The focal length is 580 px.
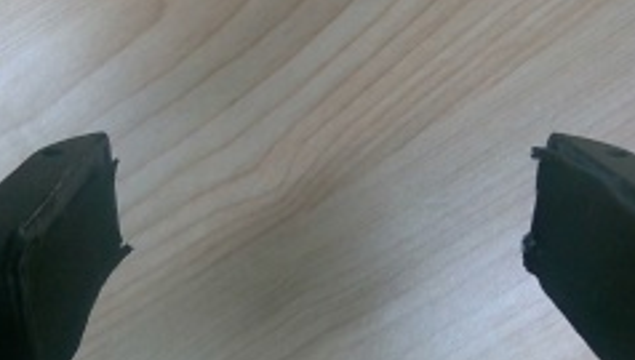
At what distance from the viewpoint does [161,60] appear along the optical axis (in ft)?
0.554

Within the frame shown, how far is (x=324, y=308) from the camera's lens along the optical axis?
0.164m

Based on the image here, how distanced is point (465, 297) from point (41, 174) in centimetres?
12.2

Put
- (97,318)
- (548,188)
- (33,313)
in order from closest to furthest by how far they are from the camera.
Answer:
(33,313) < (548,188) < (97,318)

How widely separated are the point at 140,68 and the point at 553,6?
0.416ft

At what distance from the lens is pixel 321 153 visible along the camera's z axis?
0.169 meters

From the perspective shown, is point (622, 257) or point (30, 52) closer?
point (622, 257)

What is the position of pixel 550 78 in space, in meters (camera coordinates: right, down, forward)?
(0.070, -0.031, 0.178)

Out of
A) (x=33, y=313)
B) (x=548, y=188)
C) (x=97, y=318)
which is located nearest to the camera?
(x=33, y=313)

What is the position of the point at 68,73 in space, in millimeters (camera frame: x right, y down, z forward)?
(-73, -31, 166)

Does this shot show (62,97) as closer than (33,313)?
No

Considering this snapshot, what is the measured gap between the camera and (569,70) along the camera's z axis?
0.179 m

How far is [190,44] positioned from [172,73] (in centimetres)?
1.0

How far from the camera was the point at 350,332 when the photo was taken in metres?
0.163

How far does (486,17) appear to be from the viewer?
0.588ft

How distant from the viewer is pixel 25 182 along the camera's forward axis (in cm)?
8.4

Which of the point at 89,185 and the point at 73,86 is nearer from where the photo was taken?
the point at 89,185

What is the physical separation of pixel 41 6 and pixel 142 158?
0.056 metres

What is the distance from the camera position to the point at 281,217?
0.544 feet

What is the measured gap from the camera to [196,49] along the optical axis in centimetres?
17.0

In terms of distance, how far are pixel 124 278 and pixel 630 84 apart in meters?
0.161

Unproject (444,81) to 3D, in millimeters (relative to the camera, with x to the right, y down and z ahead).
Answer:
(37, -29, 175)
